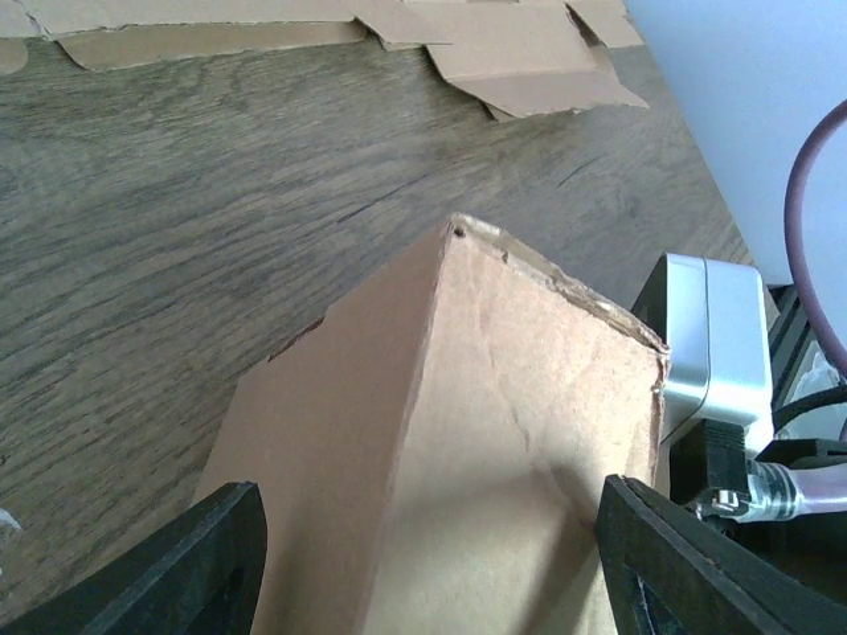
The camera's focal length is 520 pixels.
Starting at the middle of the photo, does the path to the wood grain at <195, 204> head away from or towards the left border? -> Towards.
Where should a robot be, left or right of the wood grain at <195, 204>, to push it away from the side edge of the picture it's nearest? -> Left.
